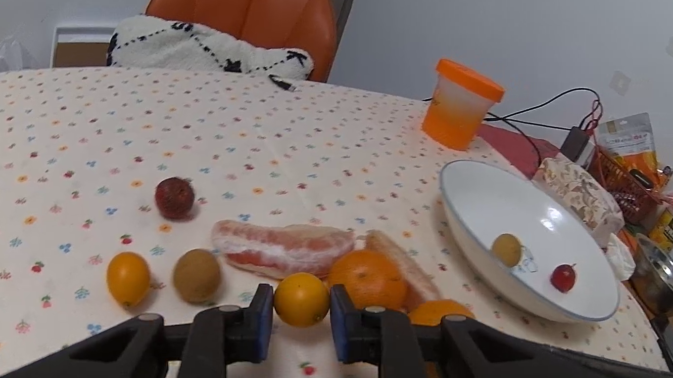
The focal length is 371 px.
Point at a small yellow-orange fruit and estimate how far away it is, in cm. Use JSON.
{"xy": [300, 298], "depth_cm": 14.7}
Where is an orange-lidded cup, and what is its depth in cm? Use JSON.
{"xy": [460, 106], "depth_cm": 43.9}
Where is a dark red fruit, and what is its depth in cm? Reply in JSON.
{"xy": [175, 198], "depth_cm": 21.1}
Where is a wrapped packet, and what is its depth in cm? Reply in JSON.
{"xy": [577, 193], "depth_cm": 38.9}
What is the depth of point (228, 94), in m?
0.406
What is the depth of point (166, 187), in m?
0.211
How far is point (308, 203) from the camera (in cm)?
27.2
